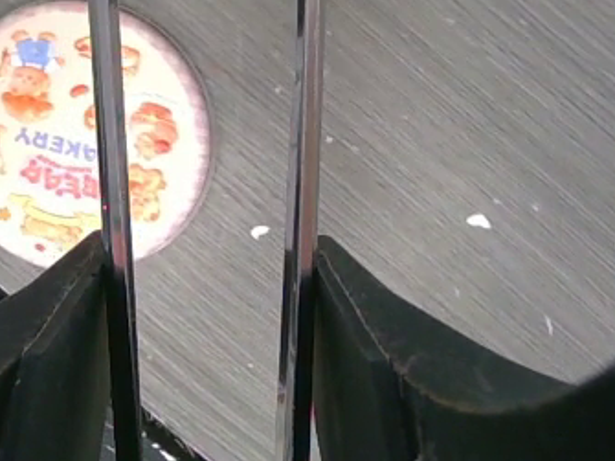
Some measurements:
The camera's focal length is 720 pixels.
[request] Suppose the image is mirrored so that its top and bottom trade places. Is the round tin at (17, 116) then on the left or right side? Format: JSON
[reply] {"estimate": "left"}
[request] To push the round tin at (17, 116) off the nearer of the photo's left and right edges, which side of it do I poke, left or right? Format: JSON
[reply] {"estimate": "right"}
